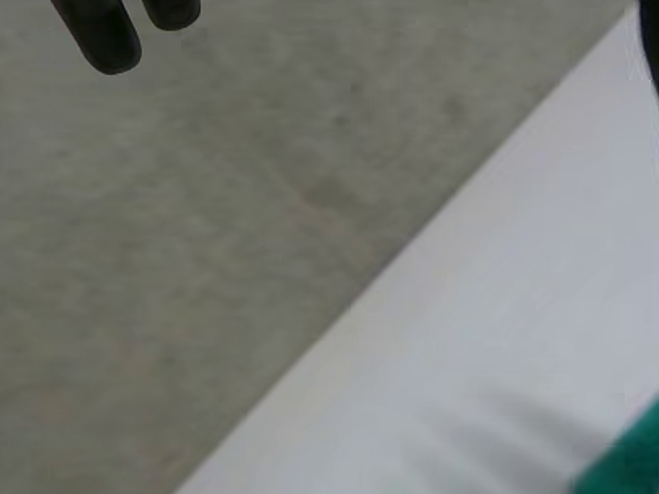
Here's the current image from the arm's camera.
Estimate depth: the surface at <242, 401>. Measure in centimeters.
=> 68.2 cm
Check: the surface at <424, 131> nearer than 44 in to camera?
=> yes
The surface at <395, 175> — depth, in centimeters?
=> 71.9 cm
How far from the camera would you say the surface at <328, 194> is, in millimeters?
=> 700 mm
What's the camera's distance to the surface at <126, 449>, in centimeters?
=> 65.4 cm
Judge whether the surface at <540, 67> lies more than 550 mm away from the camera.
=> yes
